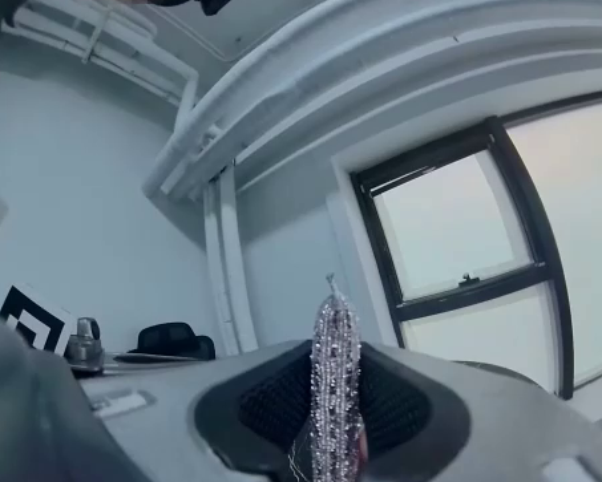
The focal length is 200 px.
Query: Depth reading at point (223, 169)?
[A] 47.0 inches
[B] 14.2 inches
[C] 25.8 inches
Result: [A]
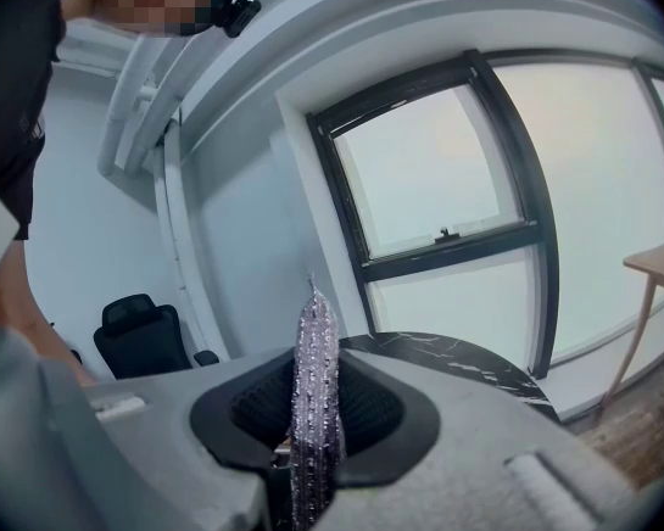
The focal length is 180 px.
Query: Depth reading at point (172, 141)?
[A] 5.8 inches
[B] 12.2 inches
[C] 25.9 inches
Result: [C]
